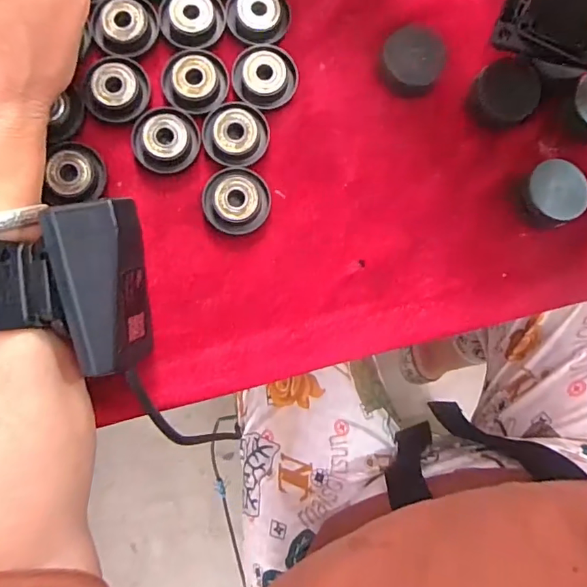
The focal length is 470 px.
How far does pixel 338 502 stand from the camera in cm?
36.3

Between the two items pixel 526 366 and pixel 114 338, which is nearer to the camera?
pixel 114 338

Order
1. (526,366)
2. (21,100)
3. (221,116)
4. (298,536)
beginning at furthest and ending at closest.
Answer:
(526,366)
(298,536)
(221,116)
(21,100)

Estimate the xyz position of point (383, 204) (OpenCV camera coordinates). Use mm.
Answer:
(47, -47, 248)

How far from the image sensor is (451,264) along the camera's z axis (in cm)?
24.6

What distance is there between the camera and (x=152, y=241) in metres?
0.235

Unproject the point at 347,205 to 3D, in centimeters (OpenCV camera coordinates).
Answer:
(2.8, -4.6, 24.5)

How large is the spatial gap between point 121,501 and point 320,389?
0.748 meters

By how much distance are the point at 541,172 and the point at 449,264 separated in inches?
2.51

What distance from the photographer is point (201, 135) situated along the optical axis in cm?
23.8

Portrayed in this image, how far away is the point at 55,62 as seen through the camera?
19.7cm

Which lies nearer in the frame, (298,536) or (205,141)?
(205,141)

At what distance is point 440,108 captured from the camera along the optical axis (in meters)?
0.254

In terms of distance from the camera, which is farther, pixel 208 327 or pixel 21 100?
pixel 208 327

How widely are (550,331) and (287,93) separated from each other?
0.317 meters

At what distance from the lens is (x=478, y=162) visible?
0.253 meters

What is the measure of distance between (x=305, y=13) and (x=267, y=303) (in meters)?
0.156

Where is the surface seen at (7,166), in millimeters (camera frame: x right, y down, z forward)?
(-116, -51, 191)

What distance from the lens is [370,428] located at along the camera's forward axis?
39.5 centimetres

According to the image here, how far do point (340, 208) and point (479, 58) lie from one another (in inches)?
4.36

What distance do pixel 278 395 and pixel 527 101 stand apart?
259mm

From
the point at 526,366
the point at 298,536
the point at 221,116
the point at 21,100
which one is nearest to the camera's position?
the point at 21,100

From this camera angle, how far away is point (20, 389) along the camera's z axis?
18.8cm
